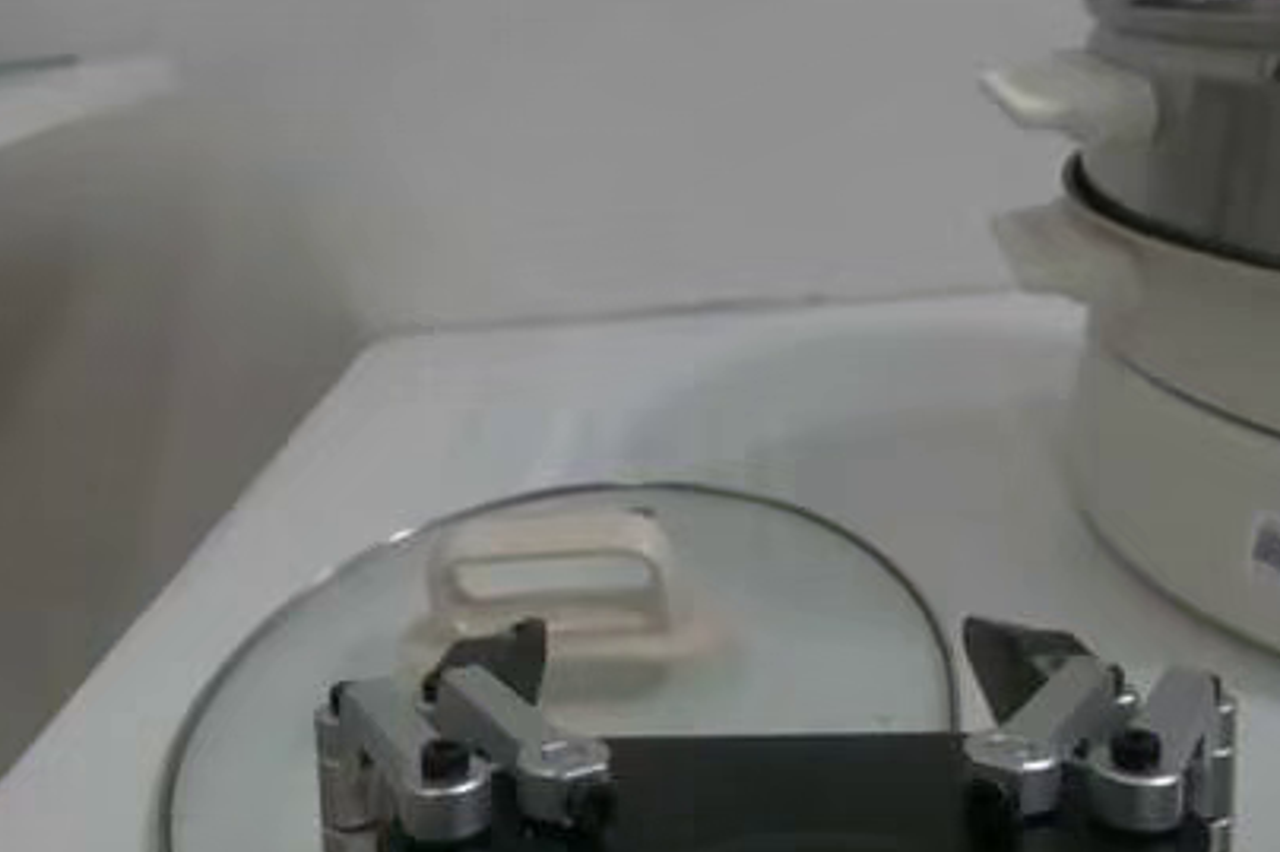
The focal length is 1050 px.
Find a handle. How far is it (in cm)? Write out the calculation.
Location: (1078, 96)
Opposite edges: (993, 98), (1154, 98)
Size in pixels = 1154 - 993 = 161 px
Physical size ≈ 5.5 cm
Distance = focal length × physical size / size in pixels = 1050 × 5.5 / 161 = 35.9 cm
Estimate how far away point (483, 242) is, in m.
0.732
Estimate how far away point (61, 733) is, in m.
0.395
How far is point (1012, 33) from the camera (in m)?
0.660
